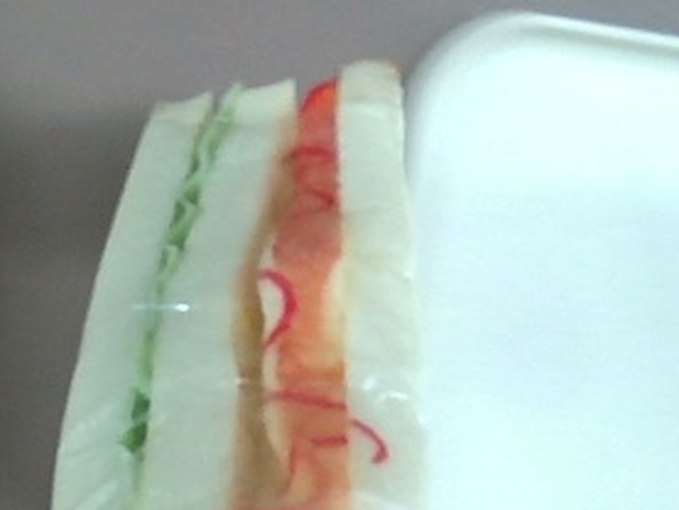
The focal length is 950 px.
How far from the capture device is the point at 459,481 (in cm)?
32.3

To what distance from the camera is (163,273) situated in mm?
133

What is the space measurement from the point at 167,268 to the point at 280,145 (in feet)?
0.09

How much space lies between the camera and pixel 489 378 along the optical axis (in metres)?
0.32

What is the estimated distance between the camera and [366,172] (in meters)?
0.14

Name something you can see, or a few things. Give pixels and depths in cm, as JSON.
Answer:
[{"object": "wrapped sandwich", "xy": [238, 494], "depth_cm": 11.0}]

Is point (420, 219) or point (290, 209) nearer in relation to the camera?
point (290, 209)

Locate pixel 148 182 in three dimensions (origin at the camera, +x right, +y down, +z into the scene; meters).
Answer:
(-0.029, -0.011, 0.147)

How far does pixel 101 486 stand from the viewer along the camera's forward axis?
0.11 metres

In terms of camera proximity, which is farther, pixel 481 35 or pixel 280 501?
pixel 481 35

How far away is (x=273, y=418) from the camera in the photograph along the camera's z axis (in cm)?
11.6

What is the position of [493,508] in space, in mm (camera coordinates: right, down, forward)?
(54, 88, 324)

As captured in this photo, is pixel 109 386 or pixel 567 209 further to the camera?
pixel 567 209

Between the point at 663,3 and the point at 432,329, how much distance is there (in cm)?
12.0

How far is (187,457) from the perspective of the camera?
0.11 meters

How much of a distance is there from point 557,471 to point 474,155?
11.1 centimetres

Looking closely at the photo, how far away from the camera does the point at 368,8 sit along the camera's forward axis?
0.30 meters

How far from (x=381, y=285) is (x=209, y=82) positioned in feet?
0.64
